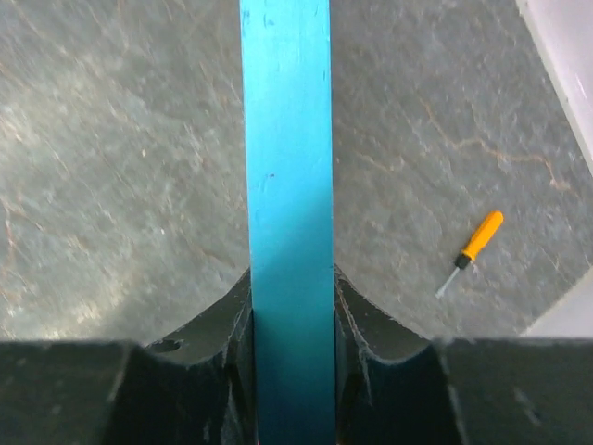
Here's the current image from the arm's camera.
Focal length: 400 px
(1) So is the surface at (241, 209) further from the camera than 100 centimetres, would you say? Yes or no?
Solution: No.
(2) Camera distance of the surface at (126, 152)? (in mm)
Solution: 387 millimetres or so.
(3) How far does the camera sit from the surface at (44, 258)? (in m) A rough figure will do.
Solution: Estimated at 0.38 metres.
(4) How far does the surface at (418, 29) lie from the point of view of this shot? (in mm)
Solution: I'd estimate 467 millimetres.
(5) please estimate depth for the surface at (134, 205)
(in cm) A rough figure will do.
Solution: Roughly 40 centimetres from the viewpoint.
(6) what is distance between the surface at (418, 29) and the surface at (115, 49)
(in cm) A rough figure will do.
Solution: That's roughly 33 centimetres.
